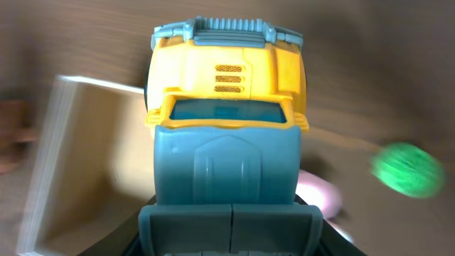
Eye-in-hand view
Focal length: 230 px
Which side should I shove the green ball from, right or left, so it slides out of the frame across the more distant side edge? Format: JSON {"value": "right"}
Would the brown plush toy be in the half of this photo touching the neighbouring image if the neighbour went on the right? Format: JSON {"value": "no"}
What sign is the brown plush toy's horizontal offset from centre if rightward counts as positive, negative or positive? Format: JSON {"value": "negative"}
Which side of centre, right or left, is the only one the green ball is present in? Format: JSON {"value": "right"}
